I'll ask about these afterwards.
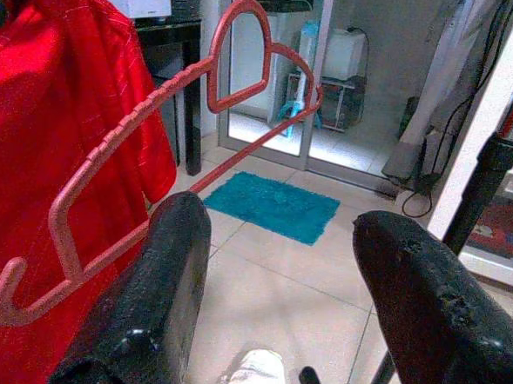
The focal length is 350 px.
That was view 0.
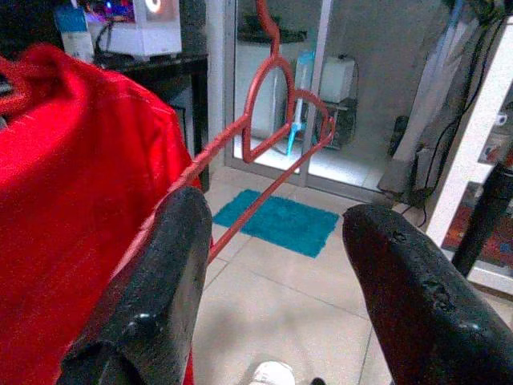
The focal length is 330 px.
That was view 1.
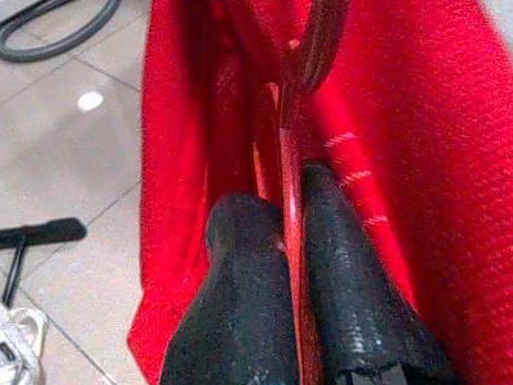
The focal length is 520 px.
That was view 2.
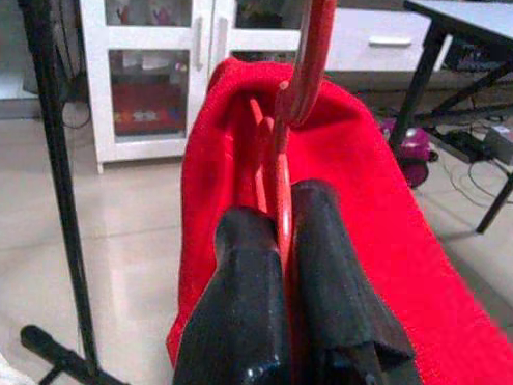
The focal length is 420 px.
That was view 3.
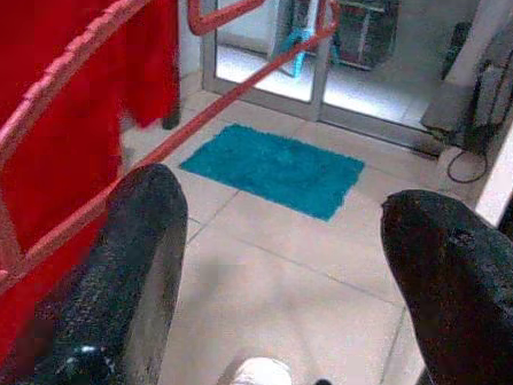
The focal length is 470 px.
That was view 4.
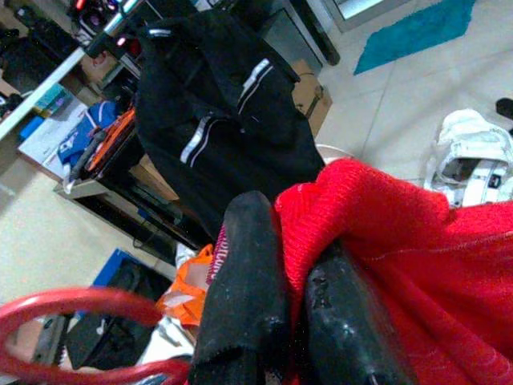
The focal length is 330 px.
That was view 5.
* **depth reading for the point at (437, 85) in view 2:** 8.7 cm.
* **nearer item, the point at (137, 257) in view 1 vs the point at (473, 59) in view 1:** The point at (137, 257) in view 1.
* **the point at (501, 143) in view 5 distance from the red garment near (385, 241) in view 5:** 93.4 cm.
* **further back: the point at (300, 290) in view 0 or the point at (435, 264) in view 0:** The point at (300, 290) in view 0.
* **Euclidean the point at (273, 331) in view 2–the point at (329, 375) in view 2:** 0.8 cm.
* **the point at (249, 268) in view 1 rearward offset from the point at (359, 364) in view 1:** 27.8 cm.
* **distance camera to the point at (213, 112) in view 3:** 13.2 cm.
